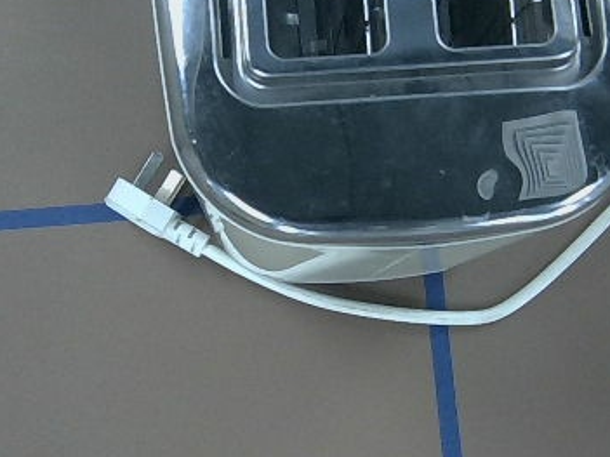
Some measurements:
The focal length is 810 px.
Operator: How far are the toaster near (405, 46) and the spot at pixel (593, 310) from each other? [cm] Reply in plain English.
Robot: Just about 23.7 centimetres.
Operator: Give me the range from the camera to the toaster near (405, 46). [cm] Reply in plain English.
Robot: Around 25.2 centimetres.
Operator: For the log: distance between the spot at pixel (122, 136) and the spot at pixel (365, 92)? [cm] Reply in plain English.
Robot: My estimate is 21.8 centimetres.
Operator: From where this photo was taken, how far away is the spot at pixel (313, 178)? [cm] Reply in plain English.
Robot: It's about 24.7 centimetres away.
